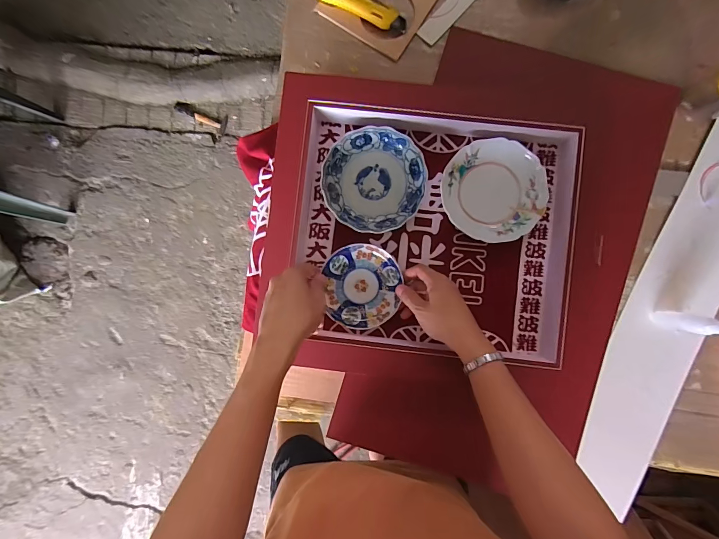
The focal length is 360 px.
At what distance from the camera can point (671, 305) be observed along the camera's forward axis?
543mm

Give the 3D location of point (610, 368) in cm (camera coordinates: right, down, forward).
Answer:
(37.4, 14.8, 53.2)

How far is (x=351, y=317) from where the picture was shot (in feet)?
1.716

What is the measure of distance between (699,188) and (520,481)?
517 mm

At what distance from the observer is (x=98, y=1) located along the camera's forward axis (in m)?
1.435

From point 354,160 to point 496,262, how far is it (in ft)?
0.860

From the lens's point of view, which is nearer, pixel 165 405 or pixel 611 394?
pixel 611 394

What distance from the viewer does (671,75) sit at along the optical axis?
558mm

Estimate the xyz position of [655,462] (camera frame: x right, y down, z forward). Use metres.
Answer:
(0.456, 0.297, 0.549)

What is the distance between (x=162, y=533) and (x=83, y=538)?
155.4 cm

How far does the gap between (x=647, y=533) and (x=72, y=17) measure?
2.815 meters

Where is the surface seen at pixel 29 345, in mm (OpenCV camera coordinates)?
(-1231, 285, 1329)

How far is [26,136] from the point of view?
1.406 m

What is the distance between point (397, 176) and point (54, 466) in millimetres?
1701

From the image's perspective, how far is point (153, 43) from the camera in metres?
1.384

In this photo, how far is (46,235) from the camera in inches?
52.57

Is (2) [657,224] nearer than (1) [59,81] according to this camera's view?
Yes

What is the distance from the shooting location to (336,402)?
21.22 inches

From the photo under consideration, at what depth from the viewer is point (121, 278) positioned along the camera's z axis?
132.1 cm

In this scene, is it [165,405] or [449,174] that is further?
[165,405]

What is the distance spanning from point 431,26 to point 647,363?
0.610 m
